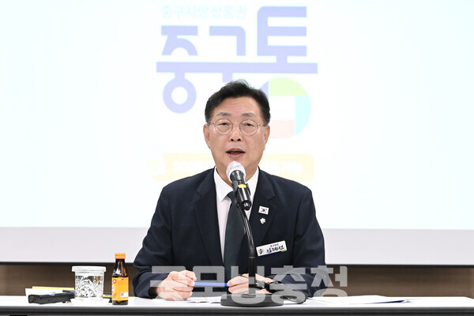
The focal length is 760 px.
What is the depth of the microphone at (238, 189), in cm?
199.1
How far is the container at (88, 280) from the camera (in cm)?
205.0
